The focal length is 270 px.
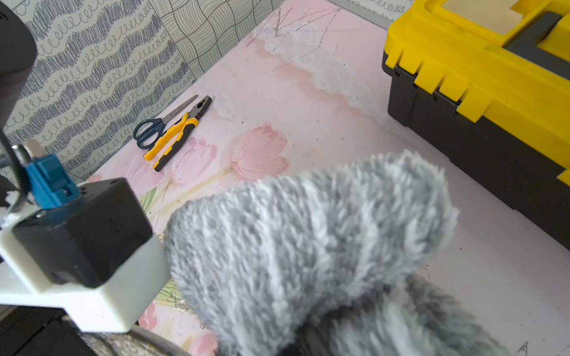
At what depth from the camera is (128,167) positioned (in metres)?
0.54

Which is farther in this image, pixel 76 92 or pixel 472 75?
pixel 76 92

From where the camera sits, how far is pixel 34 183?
98 mm

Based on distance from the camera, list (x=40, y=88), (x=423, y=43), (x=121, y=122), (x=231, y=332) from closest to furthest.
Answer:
(x=231, y=332) < (x=423, y=43) < (x=40, y=88) < (x=121, y=122)

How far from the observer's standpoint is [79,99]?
1.654 feet

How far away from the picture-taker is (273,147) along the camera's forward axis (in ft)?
1.61

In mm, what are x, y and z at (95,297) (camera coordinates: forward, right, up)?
(91, -68, -40)

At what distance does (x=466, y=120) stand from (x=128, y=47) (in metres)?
0.57

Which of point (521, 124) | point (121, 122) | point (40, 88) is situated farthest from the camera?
point (121, 122)

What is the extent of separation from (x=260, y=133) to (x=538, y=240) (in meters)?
0.41

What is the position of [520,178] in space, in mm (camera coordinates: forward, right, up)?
(328, 260, -1)

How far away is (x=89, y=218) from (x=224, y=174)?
1.312 ft

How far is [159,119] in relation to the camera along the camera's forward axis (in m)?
0.56

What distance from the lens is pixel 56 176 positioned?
9.8cm

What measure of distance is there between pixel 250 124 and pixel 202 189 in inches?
5.76

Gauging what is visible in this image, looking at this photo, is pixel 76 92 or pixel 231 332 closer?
pixel 231 332

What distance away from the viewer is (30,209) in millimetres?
103

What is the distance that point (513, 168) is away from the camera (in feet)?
1.07

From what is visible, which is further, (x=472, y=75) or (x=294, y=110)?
(x=294, y=110)

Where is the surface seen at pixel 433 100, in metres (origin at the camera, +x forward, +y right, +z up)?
(0.331, 0.168, 0.082)

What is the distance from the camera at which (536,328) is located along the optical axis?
0.33m

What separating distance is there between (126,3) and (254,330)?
58.0 centimetres

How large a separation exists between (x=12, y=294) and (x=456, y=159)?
0.47m
